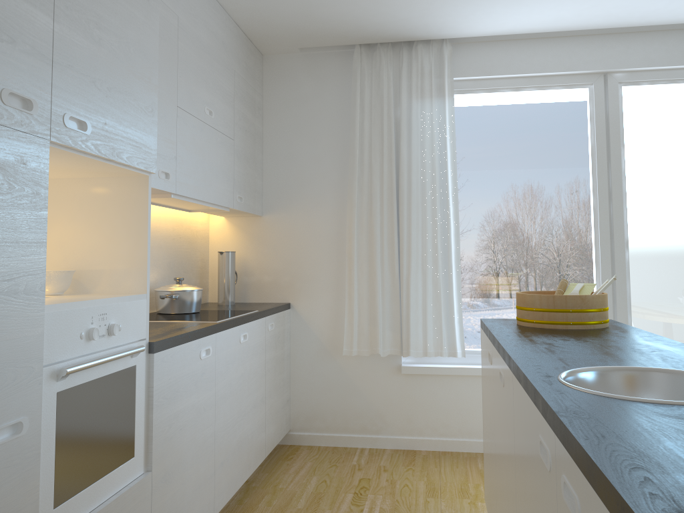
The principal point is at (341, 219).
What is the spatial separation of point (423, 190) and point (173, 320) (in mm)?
1837

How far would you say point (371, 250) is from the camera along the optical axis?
12.9 feet

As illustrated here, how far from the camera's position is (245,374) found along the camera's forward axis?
3085mm

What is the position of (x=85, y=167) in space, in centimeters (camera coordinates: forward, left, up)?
(194, 84, 17)

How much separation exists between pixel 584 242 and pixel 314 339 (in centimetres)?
191

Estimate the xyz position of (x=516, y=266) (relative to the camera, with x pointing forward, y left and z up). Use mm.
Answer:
(3937, -1163, -317)

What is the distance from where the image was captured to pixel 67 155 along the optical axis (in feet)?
5.61

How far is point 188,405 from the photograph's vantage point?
2.37 metres

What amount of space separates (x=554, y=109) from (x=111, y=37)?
9.92ft

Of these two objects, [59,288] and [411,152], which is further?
[411,152]

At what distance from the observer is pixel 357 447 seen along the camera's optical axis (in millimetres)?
3911

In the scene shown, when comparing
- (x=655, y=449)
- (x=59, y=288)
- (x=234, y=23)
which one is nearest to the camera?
(x=655, y=449)

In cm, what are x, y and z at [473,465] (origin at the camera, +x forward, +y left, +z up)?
(355, -79, -148)

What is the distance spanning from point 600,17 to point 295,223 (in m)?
2.33

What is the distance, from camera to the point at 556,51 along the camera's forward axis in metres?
3.91

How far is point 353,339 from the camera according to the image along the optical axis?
3.89 meters

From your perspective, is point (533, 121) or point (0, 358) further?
point (533, 121)

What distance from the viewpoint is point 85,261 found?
2.13m

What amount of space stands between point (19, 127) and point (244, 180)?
7.68ft

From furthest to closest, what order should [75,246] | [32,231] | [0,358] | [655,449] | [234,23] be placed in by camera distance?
[234,23] > [75,246] > [32,231] > [0,358] > [655,449]

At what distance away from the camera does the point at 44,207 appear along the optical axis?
152 cm

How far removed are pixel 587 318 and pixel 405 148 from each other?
186 centimetres
